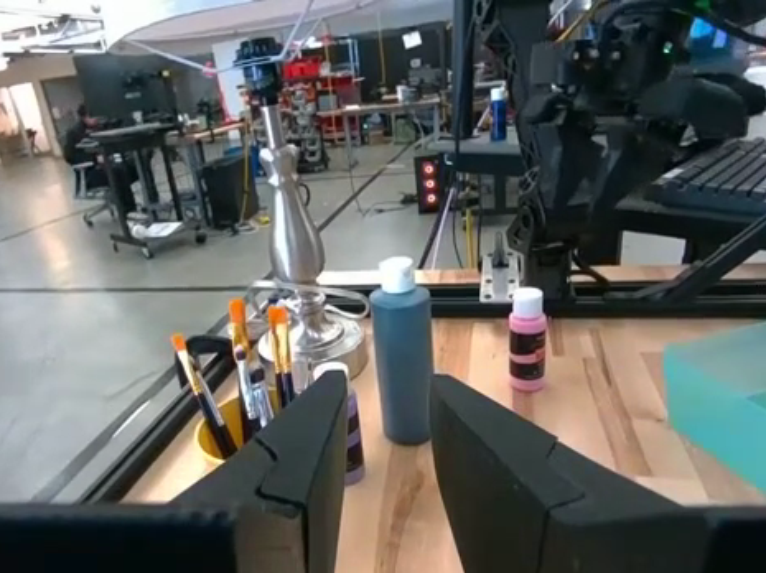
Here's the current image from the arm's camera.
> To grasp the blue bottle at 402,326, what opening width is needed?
1.9 inches.
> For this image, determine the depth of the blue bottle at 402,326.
16.6 inches.
